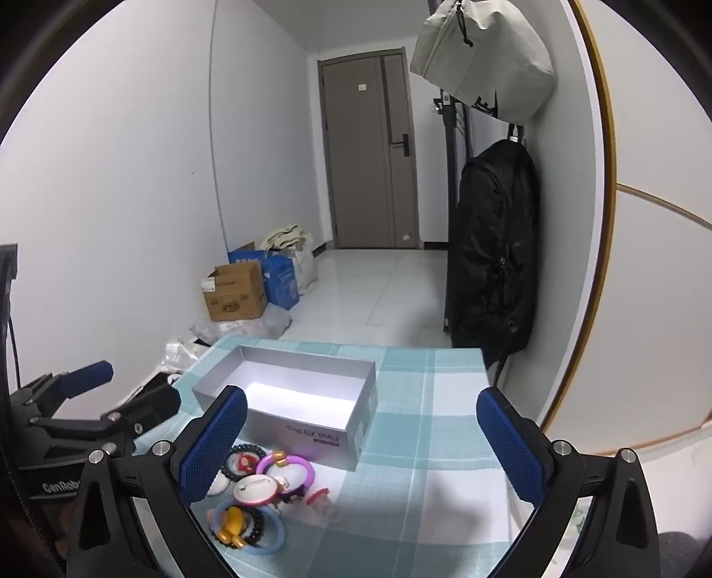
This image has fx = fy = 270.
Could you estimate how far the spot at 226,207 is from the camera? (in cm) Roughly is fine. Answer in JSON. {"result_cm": 129}
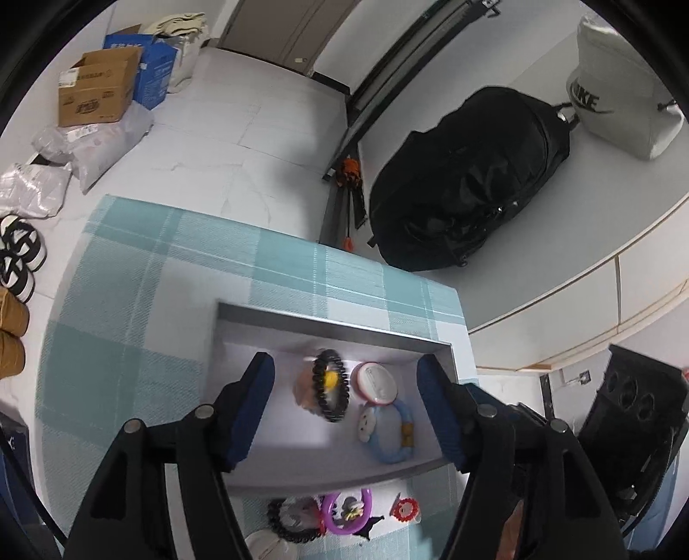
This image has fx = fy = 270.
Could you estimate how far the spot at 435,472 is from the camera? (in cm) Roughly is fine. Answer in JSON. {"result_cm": 21}
